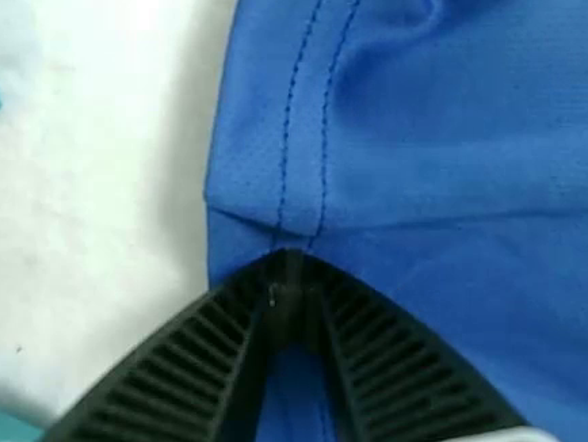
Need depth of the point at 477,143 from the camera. 4.5 inches
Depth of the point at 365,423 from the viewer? 3.3 inches
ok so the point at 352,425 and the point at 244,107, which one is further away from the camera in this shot the point at 244,107
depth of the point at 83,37 4.9 inches
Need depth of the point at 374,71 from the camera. 4.6 inches
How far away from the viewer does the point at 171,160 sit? 5.0 inches
